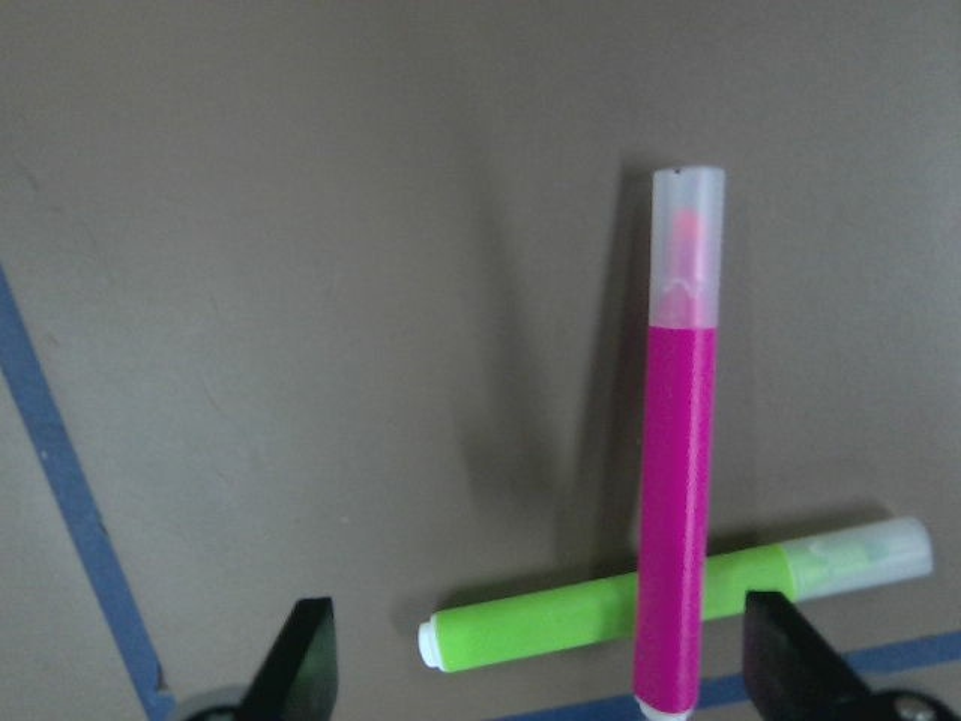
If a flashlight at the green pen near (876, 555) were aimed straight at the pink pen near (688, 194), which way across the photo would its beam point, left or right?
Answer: left
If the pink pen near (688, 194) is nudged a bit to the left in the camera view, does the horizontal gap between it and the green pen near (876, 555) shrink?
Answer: no
